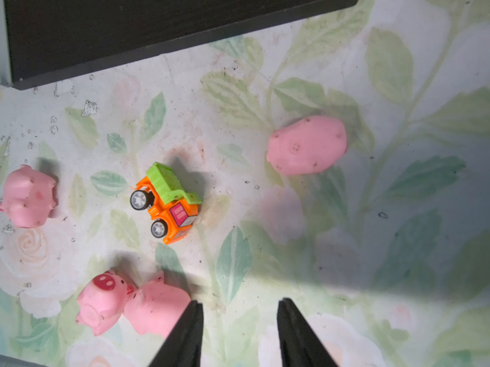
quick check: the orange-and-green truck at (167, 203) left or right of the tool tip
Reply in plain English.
The lateral correction needed for the orange-and-green truck at (167, 203) is to the left.
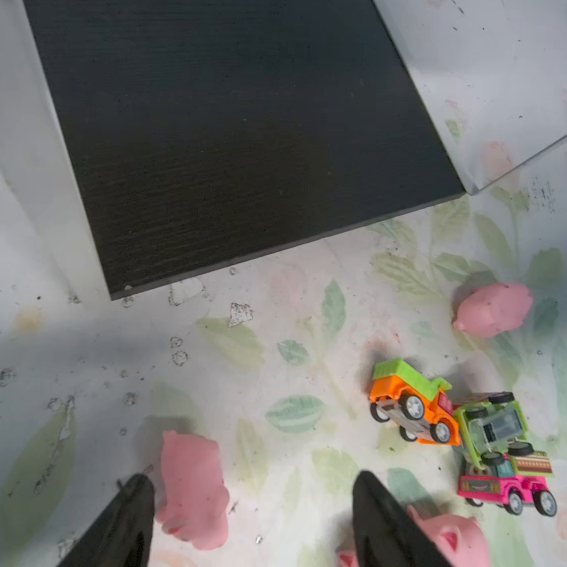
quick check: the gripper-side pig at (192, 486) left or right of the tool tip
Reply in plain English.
The lateral correction needed for the gripper-side pig at (192, 486) is to the left.
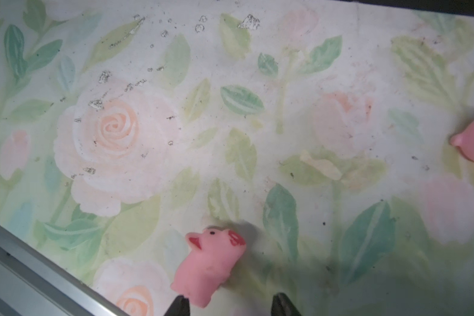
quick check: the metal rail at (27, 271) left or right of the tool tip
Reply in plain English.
The lateral correction needed for the metal rail at (27, 271) is to the left.
